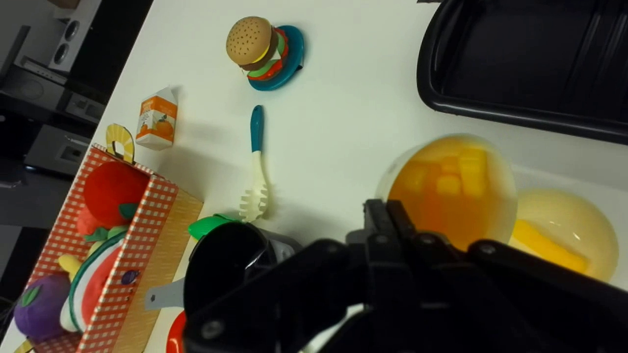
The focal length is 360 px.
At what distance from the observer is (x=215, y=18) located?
612mm

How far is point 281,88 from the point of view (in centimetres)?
47.8

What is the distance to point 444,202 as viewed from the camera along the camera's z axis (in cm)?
18.4

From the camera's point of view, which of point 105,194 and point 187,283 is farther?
point 105,194

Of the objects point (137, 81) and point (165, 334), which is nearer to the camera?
point (165, 334)

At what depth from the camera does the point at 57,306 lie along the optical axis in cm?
45.2

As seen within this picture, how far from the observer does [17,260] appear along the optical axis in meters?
2.143

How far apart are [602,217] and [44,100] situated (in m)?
2.672

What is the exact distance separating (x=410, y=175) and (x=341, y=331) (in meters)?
0.109

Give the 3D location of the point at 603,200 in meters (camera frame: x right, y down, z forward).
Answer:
(0.212, 0.017, 0.265)

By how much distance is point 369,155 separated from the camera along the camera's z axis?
1.248 feet

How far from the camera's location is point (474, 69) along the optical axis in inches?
13.81

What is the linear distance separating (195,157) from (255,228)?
258 mm

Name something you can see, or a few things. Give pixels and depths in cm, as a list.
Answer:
- black tray (529,63): 32.3 cm

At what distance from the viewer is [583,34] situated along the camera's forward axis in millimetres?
305

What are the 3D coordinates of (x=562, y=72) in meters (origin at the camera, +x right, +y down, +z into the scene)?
(0.209, -0.089, 0.306)

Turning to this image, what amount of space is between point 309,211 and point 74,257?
32.9cm

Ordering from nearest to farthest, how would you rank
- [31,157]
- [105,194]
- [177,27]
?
[105,194] < [177,27] < [31,157]
